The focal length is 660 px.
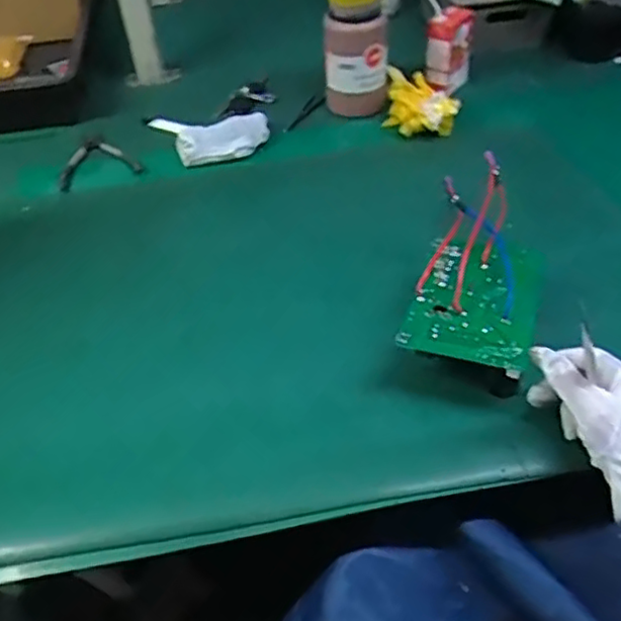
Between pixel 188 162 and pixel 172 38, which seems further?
pixel 172 38

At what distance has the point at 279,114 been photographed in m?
1.041

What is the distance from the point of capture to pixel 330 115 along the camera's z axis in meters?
0.944

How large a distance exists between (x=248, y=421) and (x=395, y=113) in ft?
1.546

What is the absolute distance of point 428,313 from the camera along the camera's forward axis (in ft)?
1.963

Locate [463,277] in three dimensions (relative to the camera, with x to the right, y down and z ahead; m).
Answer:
(0.144, -0.031, 0.624)

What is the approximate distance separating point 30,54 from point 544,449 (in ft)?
3.372

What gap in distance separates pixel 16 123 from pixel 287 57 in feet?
1.443

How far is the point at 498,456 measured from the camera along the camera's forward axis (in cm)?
56.7

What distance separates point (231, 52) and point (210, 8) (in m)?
0.112

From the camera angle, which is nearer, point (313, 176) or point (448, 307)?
point (448, 307)

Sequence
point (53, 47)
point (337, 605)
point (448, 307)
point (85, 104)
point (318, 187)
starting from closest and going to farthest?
point (337, 605)
point (448, 307)
point (318, 187)
point (85, 104)
point (53, 47)

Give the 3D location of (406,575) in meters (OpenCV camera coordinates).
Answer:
(0.079, 0.220, 0.551)

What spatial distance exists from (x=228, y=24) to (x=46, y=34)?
31.7cm

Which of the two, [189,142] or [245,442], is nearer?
[245,442]

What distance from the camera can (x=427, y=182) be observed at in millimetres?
836

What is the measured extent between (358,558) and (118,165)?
0.604m

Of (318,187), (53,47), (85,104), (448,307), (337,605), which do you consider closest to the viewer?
(337,605)

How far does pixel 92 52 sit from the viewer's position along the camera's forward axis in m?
1.082

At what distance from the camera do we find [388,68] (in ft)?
2.960

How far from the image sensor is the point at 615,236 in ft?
2.507

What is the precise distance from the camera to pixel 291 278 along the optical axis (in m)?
0.804

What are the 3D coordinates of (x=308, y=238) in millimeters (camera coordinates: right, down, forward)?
(-2, -88, 813)
